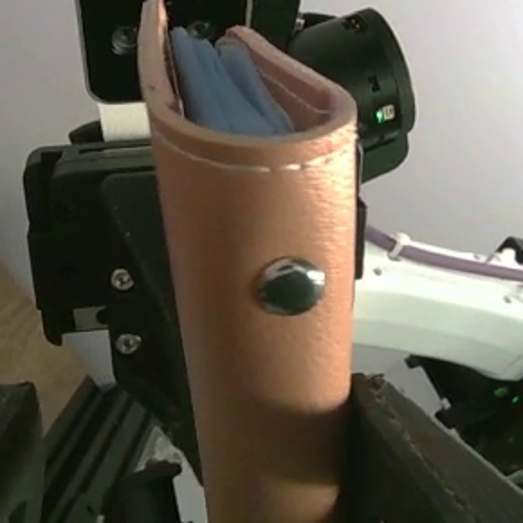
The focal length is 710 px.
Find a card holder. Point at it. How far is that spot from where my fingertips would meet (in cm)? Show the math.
Where the fingertips would meet: pixel (192, 422), depth ≈ 9.5 cm
Card holder: pixel (258, 184), depth ≈ 7.0 cm
Ahead = object depth − fingertip depth = 7.0 − 9.5 = -2.5 cm
Right of the fingertips ≈ 0.6 cm
Down from the fingertips ≈ -3.3 cm
Distance = √(ahead² + right² + down²) = √((-2.5)² + 0.6² + (-3.3)²) = 4.2 cm
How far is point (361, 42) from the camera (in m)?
0.279
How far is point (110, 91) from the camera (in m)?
0.194
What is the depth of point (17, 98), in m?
0.818
